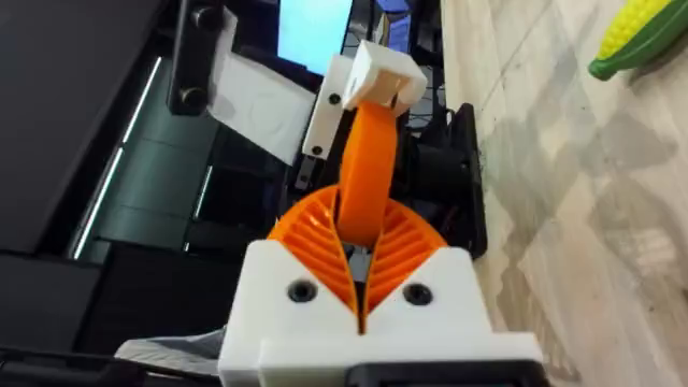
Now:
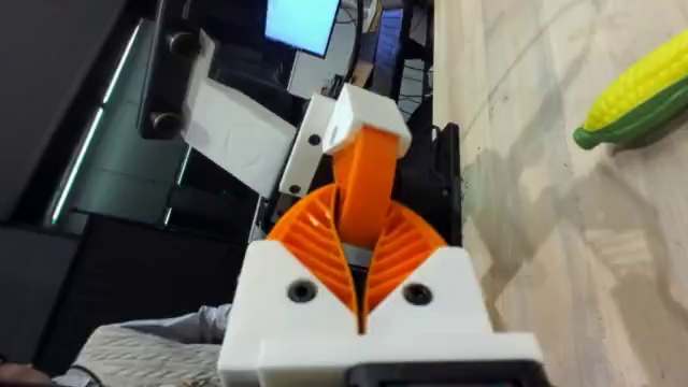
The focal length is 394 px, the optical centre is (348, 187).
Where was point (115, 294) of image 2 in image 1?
[137, 321]
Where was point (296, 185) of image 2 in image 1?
[318, 146]
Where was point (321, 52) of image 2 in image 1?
hidden
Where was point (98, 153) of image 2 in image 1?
[119, 189]
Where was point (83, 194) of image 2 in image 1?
[106, 225]
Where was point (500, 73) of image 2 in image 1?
[510, 47]
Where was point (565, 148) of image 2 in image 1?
[582, 94]
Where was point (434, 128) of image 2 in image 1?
[449, 111]
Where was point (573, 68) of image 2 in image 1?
[582, 20]
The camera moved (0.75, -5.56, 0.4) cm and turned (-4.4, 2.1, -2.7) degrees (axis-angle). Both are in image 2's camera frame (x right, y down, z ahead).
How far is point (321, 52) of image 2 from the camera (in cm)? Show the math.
Match in image 1: hidden, so can't triangulate
Depth by eye ≈ 201.2 cm
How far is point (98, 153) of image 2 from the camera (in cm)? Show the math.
Match in image 1: (119, 189)
Lens distortion: small
With the camera's turn undone = (119, 189) rotated by (4.4, -2.1, 2.7) degrees = (99, 147)
Parallax in y = 147 - 153 = -6 px, too small to triangulate
Depth by eye ≈ 378.9 cm
